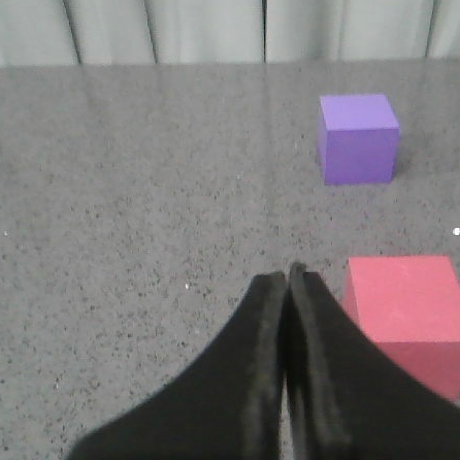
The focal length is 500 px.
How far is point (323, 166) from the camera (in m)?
0.450
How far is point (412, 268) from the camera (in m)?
0.295
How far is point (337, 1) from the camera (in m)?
0.629
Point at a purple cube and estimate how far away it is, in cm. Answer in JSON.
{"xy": [359, 125], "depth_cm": 42.0}
